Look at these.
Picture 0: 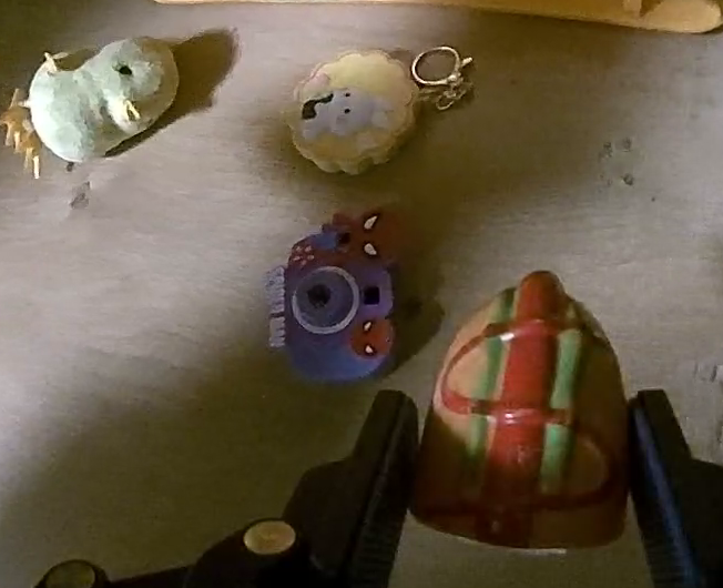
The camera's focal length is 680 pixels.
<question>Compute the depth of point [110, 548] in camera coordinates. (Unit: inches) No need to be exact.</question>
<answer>10 inches</answer>
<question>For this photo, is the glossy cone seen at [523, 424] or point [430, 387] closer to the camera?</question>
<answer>The glossy cone seen at [523, 424]</answer>
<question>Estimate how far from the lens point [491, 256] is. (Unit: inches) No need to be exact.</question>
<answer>10 inches</answer>
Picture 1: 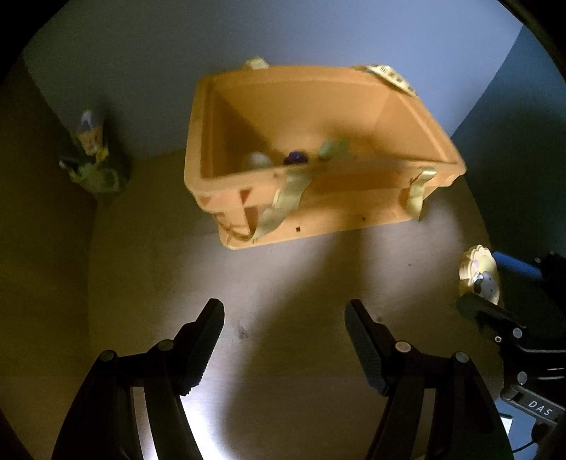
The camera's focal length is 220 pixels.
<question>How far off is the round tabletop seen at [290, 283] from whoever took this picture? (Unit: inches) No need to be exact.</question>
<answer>11 inches</answer>
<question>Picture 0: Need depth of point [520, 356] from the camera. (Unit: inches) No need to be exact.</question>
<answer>4 inches</answer>
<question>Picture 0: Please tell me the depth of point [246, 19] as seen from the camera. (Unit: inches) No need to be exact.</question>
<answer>12 inches</answer>
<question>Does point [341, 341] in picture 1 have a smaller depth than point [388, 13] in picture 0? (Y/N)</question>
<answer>Y</answer>
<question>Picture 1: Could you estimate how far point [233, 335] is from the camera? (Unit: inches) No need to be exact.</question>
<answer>10 inches</answer>
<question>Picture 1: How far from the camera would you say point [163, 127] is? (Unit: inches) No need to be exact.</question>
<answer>11 inches</answer>
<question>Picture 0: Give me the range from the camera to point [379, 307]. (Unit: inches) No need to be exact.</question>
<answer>9 inches</answer>
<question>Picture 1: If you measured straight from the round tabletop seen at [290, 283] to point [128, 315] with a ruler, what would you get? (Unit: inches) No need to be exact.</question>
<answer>9 inches</answer>
